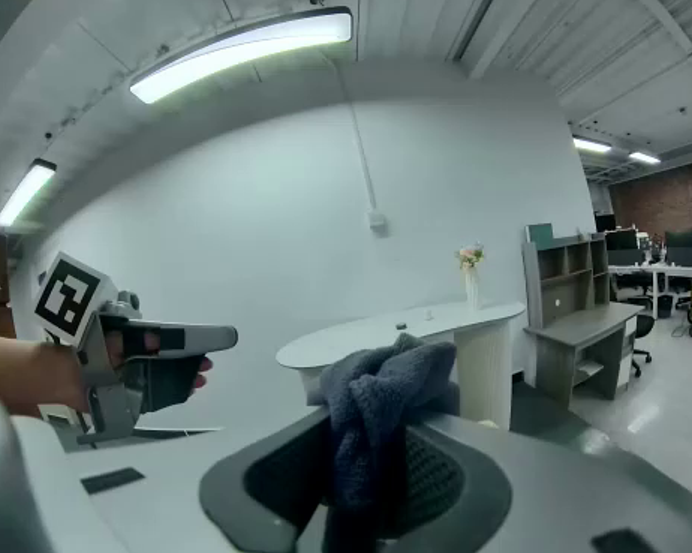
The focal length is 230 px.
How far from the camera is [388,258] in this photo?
1368 millimetres

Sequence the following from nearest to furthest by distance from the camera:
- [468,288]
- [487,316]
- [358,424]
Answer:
[358,424] → [487,316] → [468,288]

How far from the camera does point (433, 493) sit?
0.056m

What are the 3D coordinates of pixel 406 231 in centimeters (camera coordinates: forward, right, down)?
(136.7, 37.3, -28.2)

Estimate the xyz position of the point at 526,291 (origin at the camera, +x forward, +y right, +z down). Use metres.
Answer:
(1.360, 1.298, 0.086)

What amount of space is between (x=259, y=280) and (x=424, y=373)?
1.403 m

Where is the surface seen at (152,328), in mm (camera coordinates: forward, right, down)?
(161, -170, 42)

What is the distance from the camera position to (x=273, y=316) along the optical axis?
4.502 ft

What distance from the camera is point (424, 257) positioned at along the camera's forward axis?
1367mm

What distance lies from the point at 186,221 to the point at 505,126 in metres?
2.430

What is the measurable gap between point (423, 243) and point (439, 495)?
55.78 inches

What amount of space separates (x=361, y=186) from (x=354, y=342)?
3.117ft

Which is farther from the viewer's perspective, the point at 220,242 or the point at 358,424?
the point at 220,242

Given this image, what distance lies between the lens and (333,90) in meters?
1.374

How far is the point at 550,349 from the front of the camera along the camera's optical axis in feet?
3.814

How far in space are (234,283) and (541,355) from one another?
219.9cm

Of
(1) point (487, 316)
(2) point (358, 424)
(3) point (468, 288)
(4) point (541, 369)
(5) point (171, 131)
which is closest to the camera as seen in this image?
(2) point (358, 424)

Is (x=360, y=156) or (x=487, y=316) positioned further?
(x=360, y=156)

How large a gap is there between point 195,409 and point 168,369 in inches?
70.75

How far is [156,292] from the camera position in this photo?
1382 mm

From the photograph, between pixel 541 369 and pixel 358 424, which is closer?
pixel 358 424

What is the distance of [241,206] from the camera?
137.6 cm

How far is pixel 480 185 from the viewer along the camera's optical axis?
1.364 m
